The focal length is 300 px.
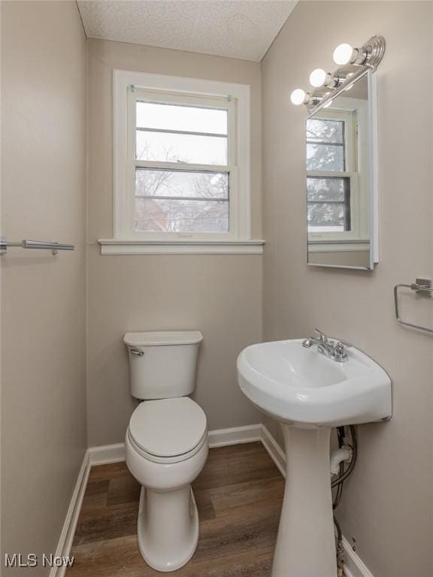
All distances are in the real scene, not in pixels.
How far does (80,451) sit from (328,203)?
1788 millimetres

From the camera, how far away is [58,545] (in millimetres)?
1194

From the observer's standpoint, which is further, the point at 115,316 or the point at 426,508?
the point at 115,316

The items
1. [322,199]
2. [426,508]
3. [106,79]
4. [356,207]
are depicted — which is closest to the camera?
[426,508]

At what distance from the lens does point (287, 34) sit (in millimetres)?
1652

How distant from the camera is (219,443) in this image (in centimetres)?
203

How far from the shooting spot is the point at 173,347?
1.73 meters

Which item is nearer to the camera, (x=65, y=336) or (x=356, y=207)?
(x=356, y=207)

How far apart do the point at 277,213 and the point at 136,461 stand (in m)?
1.47

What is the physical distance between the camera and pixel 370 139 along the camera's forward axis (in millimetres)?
1036

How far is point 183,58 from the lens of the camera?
189cm

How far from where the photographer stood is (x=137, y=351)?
170 cm

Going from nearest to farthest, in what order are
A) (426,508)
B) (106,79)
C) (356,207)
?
(426,508), (356,207), (106,79)

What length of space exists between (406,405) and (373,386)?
105mm

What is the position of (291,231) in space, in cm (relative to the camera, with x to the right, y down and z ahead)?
(41, -31, 167)

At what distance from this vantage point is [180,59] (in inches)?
74.5

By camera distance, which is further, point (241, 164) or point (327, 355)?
point (241, 164)

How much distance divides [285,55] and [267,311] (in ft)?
4.86

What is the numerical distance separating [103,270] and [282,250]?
42.5 inches

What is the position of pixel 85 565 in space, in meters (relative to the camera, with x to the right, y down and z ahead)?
(-0.53, 1.13, 1.23)

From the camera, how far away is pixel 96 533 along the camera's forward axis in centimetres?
138

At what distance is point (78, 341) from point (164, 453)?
2.54ft

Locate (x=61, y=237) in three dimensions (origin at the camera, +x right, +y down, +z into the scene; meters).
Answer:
(-0.66, -0.22, 1.28)
